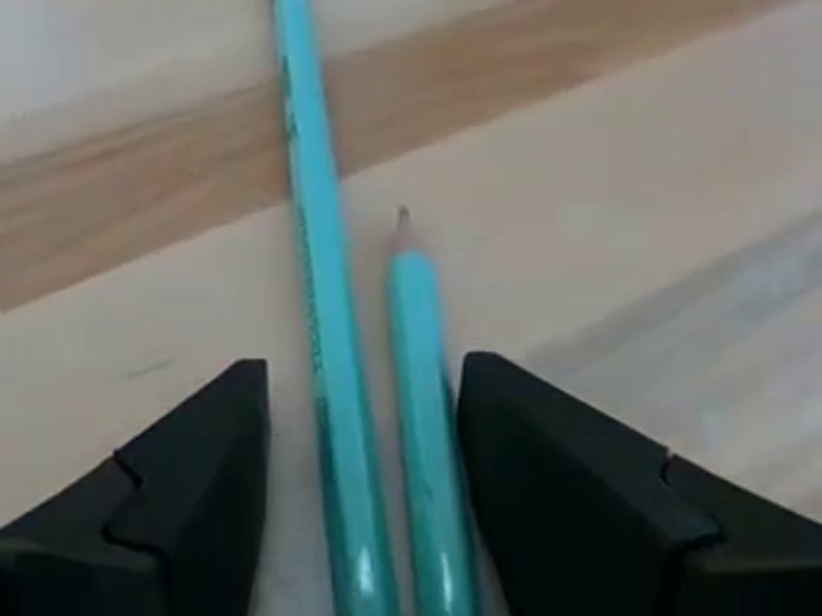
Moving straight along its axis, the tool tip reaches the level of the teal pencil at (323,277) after 0.007 m.
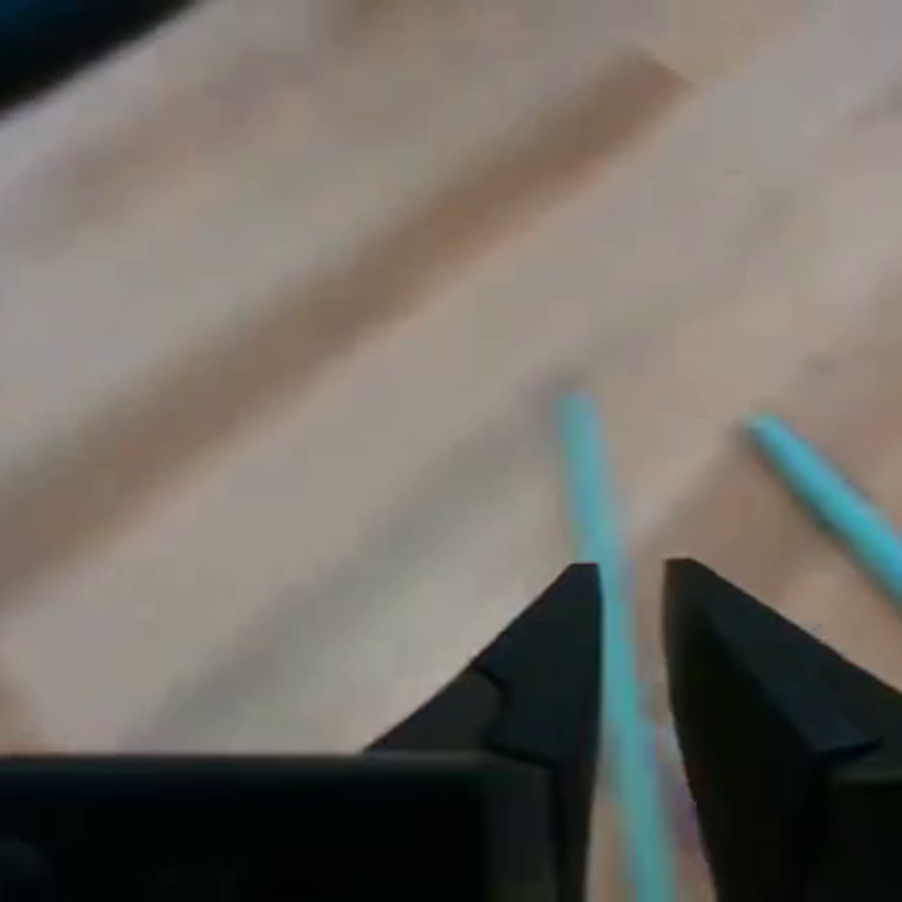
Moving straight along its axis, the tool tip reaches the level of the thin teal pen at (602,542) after 0.097 m.
